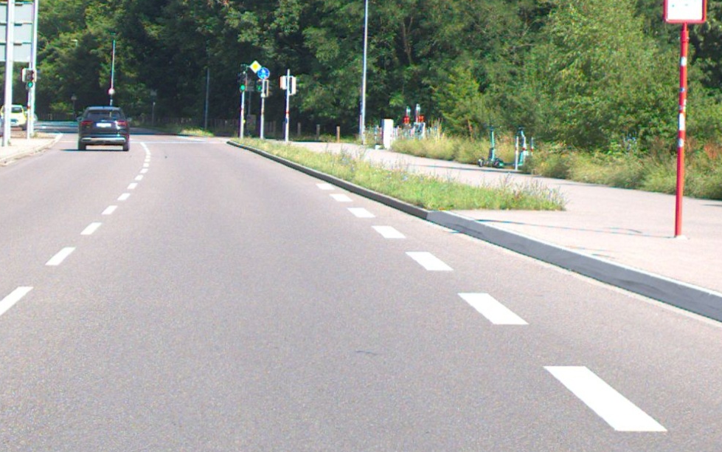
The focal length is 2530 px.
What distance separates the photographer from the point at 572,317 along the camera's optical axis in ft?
62.8

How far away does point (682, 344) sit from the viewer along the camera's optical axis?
56.1 ft

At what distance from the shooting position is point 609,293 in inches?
858

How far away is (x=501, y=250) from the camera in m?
27.8

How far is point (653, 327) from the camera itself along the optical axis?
18.5 meters

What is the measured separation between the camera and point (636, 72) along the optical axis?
65.5 m

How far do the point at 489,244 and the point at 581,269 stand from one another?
13.0ft

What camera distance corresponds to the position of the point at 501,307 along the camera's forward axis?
65.6ft

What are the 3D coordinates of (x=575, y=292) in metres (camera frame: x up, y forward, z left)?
(-0.57, 21.80, -1.85)

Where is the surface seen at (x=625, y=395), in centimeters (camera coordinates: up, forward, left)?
(-93, 1402, -146)

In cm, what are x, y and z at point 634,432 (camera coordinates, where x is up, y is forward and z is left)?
(-100, 1246, -134)

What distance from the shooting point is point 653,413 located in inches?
521

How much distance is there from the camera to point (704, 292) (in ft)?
66.5
